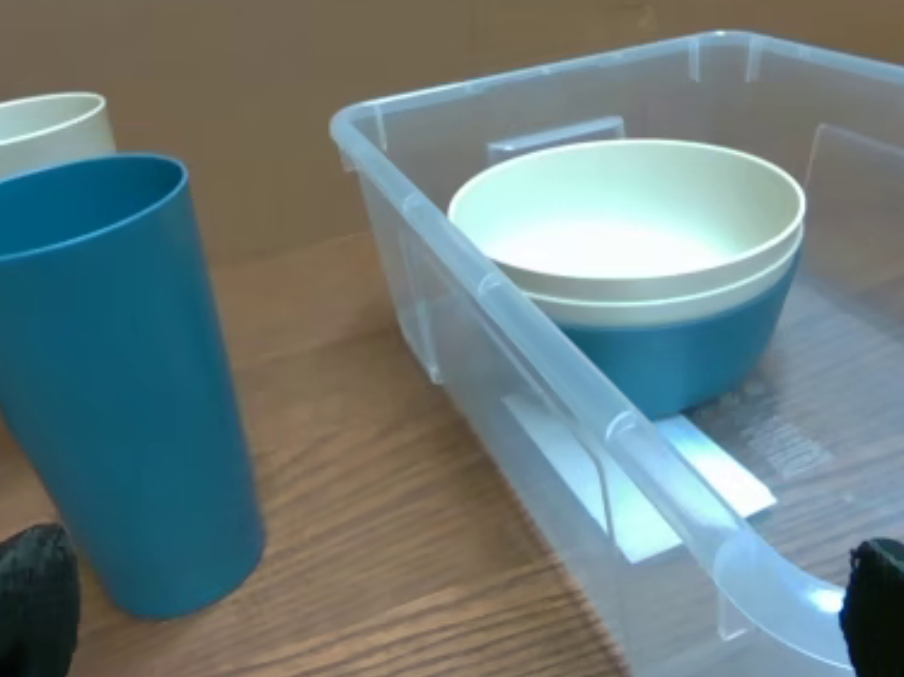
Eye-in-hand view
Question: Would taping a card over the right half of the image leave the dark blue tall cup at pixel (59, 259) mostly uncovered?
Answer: yes

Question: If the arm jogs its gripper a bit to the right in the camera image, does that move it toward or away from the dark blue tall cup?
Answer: away from

